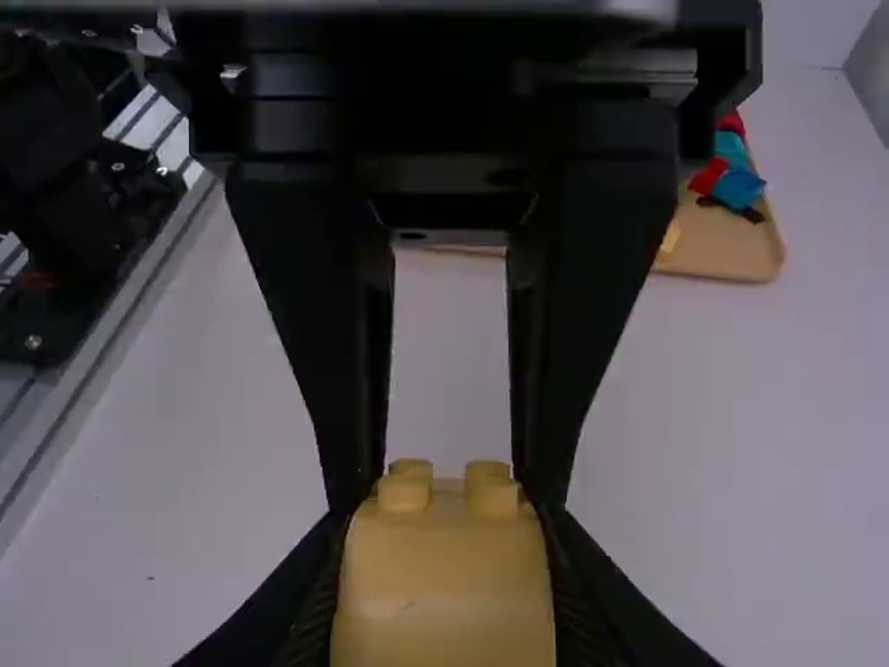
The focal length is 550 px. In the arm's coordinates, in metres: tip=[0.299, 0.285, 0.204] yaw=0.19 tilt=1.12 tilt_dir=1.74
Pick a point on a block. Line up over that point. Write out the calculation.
Block: pixel (445, 591)
Where the gripper would land: (450, 539)
Error right in the picture: about -0.001 m
Error up in the picture: about -0.011 m
Picture right, in the arm's axes = (cos(yaw), sin(yaw)) = (cos(0.19), sin(0.19)) = (0.982, 0.189)
Picture up, in the arm's axes = (-sin(yaw), cos(yaw)) = (-0.189, 0.982)
Move = error right * picture right + error up * picture up = -0.001 * (0.982, 0.189) + (-0.011) * (-0.189, 0.982) = (0.001, -0.011) m
Target = tip + move = (0.299, 0.285) + (0.001, -0.011) = (0.300, 0.274) m
Distance to move = sqrt(0.001^2 + (-0.011)^2) = 0.011 m
Lined up before the move (within 0.02 m)? 0.011 < 0.02, so yes
